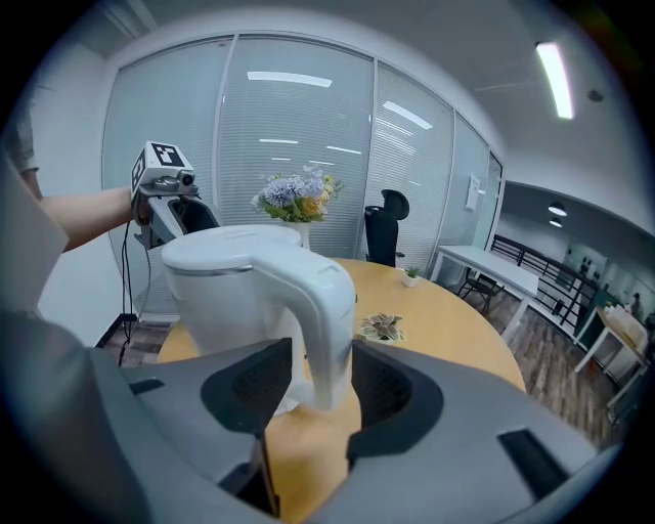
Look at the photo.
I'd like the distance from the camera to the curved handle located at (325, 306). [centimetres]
8.4 cm

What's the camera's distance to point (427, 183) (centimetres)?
128.1 cm

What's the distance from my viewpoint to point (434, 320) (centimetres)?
40.9 cm

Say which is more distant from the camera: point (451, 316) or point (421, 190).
Point (421, 190)

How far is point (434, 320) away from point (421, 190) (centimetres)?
137.0 cm

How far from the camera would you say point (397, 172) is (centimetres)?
114.5 cm

